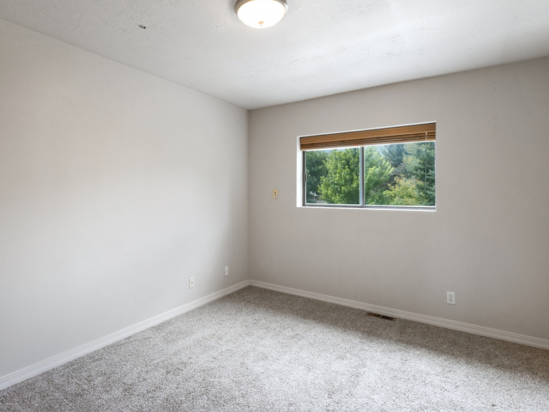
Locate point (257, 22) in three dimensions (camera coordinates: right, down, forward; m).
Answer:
(-0.11, -1.14, 2.10)

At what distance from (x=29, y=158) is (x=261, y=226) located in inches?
112

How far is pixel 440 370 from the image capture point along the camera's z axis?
2.64 metres

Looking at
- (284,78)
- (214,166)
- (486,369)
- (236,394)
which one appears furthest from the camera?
(214,166)

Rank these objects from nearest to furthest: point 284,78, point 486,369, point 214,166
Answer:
point 486,369
point 284,78
point 214,166

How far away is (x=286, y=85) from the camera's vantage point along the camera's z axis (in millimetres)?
3600

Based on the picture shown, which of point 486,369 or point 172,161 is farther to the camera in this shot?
point 172,161

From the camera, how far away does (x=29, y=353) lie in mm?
2270

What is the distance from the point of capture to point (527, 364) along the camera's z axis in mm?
2761

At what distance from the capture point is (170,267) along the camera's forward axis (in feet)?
11.3

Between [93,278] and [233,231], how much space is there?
76.4 inches

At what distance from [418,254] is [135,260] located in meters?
2.73

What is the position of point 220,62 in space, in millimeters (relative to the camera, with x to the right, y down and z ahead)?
(-479, -1250, 2916)

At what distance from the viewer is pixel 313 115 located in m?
4.12

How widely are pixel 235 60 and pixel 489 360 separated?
312cm

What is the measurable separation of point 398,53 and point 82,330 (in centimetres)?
339

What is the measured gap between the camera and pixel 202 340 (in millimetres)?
2963

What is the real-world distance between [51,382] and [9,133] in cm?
173

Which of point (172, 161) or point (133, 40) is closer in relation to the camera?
point (133, 40)

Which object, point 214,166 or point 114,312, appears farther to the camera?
point 214,166

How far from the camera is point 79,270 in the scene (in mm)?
2582

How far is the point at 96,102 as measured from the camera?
268 cm

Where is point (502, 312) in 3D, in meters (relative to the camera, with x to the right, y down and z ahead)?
(1.96, 0.93, 3.21)
